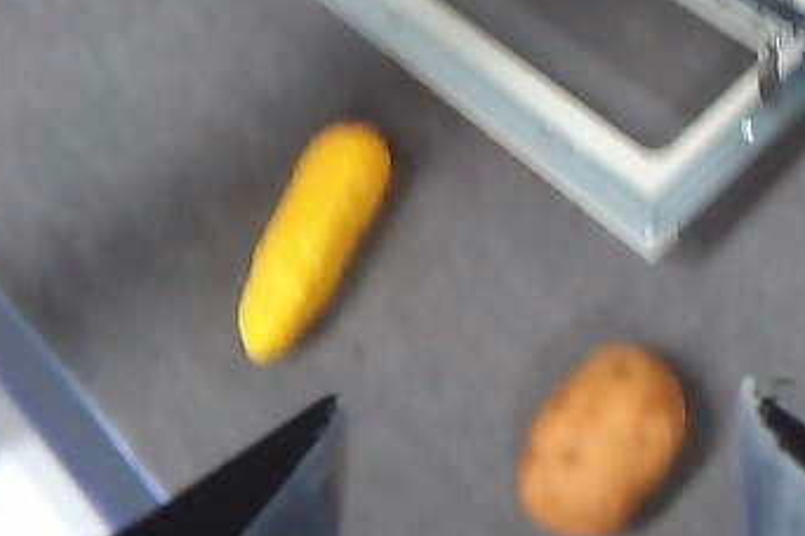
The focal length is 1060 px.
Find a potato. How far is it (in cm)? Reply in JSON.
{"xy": [608, 433], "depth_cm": 46.3}
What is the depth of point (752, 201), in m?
0.563
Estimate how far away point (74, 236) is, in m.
0.608
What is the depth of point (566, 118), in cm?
55.1
